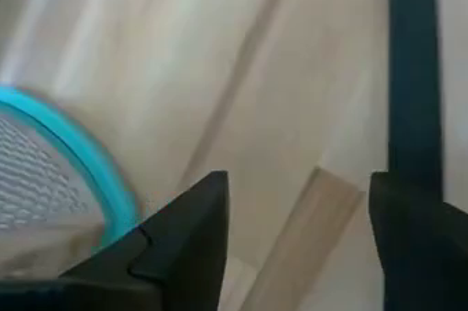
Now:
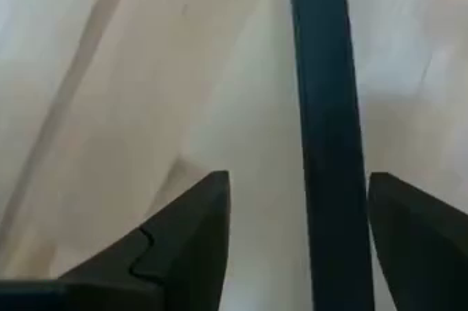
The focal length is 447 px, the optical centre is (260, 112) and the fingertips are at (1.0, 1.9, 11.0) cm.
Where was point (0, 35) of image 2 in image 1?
[171, 68]
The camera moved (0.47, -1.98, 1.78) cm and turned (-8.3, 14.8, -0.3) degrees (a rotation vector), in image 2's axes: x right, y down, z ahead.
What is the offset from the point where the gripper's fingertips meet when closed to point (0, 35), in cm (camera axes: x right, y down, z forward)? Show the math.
Match in image 1: (171, 68)
Lens distortion: small
Without the rotation = (171, 68) rotated by (8.3, -14.8, 0.3) degrees = (37, -7)
Shift in y = -7 - 35 = -42 px
Pixels from centre = -7 - 112 = -119 px
Depth = (focal length × move down - pixels from centre × move ahead) / shift = (447 × (-1.98) - (-119) × 1.78) / (-42) = (-885.06 - (-211.82)) / (-42) = -673.24 / (-42) = 16.0 cm
Right of the camera = (x - centre x) × depth / focal length = (0 - 260) × 16.0 / 447 = -9.3 cm
Down from the camera = (y - centre y) × depth / focal length = (35 - 112) × 16.0 / 447 = -2.8 cm
From the fingertips = (right, down, depth) - fingertips = (-9.3, -2.8, 16.0) - (1.0, 1.9, 11.0) = (-10.3, -4.7, 5.0) cm
Between the fingers? no
